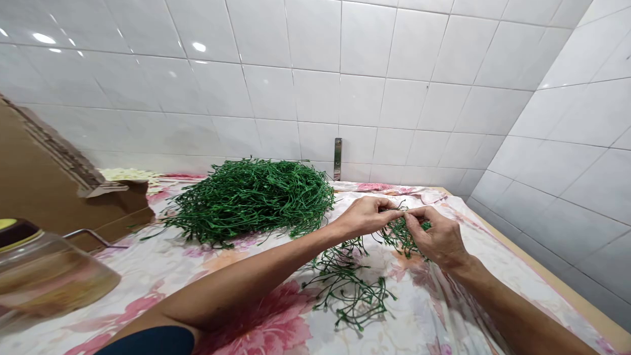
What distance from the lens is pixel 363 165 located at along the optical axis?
2.206 ft

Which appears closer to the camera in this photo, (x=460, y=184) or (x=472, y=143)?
(x=472, y=143)

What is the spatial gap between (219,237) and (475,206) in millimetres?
1016

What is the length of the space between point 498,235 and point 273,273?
0.556 m

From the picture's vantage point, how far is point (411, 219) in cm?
26.0

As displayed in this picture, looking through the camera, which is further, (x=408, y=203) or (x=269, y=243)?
(x=408, y=203)

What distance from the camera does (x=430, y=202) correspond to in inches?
20.15

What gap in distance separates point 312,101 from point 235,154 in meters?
0.409

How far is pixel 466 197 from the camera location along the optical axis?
669mm

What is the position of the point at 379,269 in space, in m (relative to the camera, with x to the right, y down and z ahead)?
(0.130, 0.250, 0.308)

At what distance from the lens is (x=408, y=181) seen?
2.222 ft

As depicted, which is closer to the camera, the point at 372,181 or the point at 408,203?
the point at 408,203

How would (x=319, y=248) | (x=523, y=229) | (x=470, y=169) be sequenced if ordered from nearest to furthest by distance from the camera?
(x=319, y=248), (x=523, y=229), (x=470, y=169)

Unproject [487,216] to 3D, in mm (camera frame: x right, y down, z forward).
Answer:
(771, 239, 557)

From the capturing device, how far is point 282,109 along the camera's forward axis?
2.033 ft

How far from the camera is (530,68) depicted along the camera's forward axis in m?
0.346

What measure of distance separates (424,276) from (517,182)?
0.613 m

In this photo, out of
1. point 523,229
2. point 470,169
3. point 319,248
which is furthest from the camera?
point 470,169

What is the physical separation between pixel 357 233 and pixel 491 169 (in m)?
0.791

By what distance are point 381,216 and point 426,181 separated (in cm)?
58.7

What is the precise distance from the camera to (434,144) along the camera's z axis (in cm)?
56.0

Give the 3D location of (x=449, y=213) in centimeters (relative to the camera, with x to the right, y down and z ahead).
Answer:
(43.4, 15.8, 43.8)

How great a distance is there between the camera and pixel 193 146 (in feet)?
2.588
